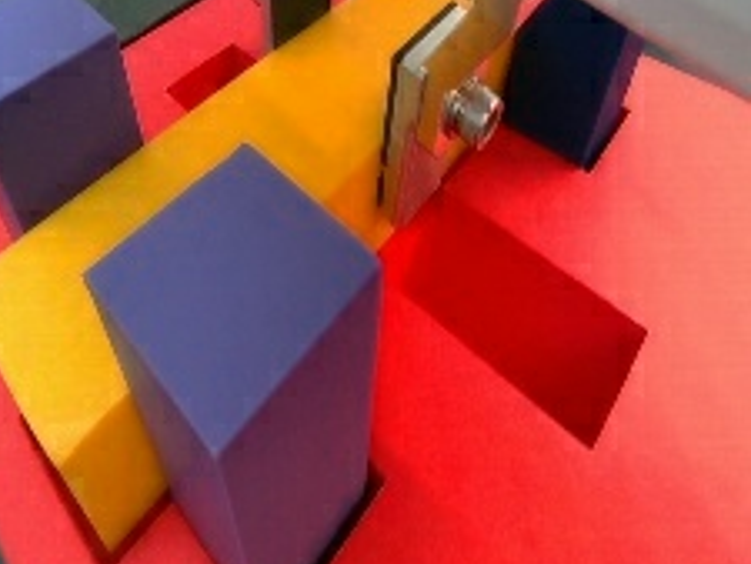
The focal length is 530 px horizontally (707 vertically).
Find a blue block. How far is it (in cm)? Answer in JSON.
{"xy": [241, 318], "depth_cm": 6.9}
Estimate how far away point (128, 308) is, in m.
0.07
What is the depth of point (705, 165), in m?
0.16
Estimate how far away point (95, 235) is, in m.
0.11
